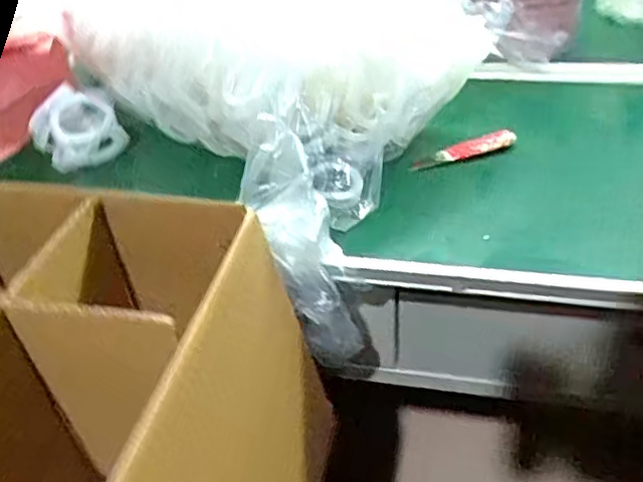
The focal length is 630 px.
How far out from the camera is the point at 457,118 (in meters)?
0.633

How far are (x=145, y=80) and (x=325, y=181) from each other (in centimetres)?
23.4

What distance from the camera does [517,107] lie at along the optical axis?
2.323 ft

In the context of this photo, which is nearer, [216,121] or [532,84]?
[216,121]

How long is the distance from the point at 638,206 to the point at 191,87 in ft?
2.004

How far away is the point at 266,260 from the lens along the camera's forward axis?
16.96 inches

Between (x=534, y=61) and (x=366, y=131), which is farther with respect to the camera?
(x=534, y=61)

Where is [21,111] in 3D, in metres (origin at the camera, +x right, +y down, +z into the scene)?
(-0.311, -0.134, 0.657)

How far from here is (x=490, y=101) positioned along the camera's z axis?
710 mm

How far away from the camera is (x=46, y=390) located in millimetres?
407

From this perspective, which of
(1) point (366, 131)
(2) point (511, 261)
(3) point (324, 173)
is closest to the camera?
(3) point (324, 173)

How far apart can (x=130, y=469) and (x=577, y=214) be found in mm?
704

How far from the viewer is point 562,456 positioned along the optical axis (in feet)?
3.008

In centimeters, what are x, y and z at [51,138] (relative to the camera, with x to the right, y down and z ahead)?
(-26.0, -9.9, 61.0)

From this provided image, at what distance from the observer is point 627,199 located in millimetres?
839

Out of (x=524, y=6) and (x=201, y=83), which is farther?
(x=524, y=6)

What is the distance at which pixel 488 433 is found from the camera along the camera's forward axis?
3.100ft

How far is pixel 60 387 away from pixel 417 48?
0.528 metres

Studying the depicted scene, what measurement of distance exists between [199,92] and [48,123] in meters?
0.150

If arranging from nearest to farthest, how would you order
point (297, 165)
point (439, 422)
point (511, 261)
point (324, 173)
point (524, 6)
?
point (297, 165)
point (324, 173)
point (524, 6)
point (511, 261)
point (439, 422)

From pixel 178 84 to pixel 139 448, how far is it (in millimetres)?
390

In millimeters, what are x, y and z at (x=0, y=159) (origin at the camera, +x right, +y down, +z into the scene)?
(-327, -83, 646)

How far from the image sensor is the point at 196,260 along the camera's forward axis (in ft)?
1.526
